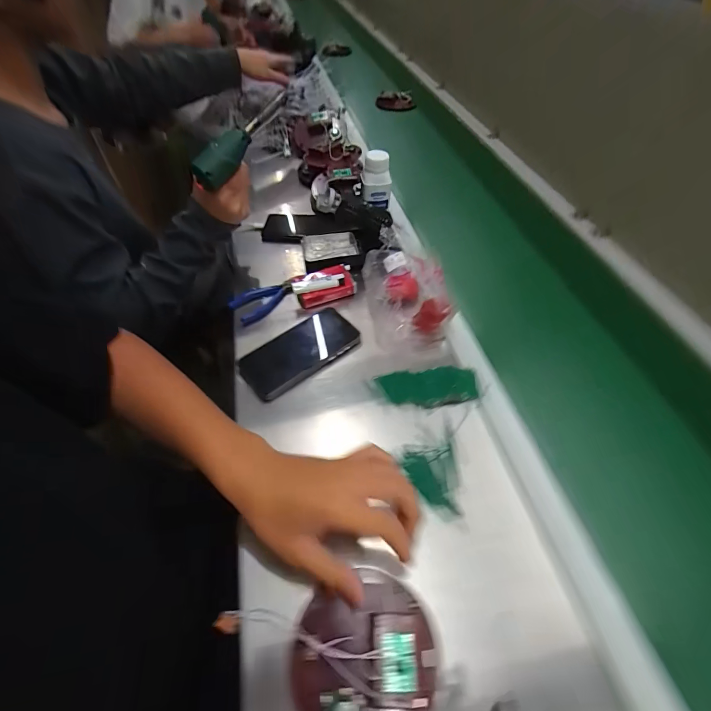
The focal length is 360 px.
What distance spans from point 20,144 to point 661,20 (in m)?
0.860

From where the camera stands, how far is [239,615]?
319 millimetres

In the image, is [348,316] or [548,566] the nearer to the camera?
[548,566]

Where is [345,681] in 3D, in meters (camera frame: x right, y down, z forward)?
(-0.008, 0.260, 0.286)

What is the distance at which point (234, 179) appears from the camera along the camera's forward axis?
53.1 cm

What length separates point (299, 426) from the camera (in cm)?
44.3

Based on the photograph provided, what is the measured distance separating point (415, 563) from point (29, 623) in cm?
31.6

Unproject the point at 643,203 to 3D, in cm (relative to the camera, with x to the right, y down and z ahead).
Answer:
(63.0, -33.3, 78.3)

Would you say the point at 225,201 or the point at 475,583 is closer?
the point at 475,583

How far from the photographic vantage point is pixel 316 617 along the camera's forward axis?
0.315 meters

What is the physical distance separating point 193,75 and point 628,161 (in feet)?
3.016

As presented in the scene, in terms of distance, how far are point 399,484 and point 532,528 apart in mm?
181

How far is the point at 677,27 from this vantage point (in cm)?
51.3

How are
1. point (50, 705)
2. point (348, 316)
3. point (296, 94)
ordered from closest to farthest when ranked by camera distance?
point (50, 705)
point (348, 316)
point (296, 94)

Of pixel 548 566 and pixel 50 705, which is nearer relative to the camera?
pixel 50 705

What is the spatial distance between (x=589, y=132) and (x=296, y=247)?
1.924 feet

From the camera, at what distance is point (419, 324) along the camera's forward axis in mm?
517

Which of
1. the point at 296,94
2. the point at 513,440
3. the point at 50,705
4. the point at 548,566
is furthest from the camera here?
the point at 296,94

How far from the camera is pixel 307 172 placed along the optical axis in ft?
2.622

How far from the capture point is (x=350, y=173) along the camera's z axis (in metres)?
0.728

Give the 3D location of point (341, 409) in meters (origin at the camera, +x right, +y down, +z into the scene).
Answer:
(-0.018, 0.068, 0.453)

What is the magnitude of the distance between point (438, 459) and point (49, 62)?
915mm

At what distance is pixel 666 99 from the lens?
0.610 m
